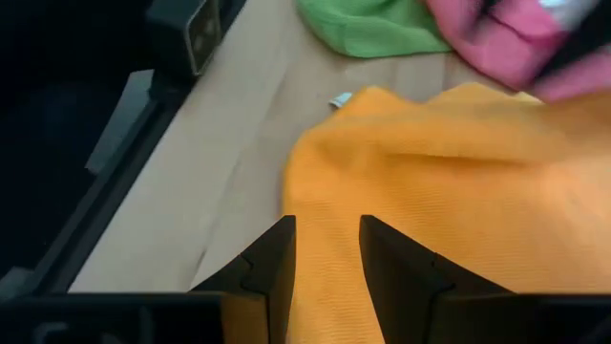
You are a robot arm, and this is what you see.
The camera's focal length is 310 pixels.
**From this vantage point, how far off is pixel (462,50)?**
Approx. 304 mm.

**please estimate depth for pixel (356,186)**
Approx. 199 mm.

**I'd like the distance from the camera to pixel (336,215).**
Approx. 195 mm.

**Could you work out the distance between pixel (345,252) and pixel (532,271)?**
Approx. 102 mm.

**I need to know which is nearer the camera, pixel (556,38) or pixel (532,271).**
Pixel (532,271).

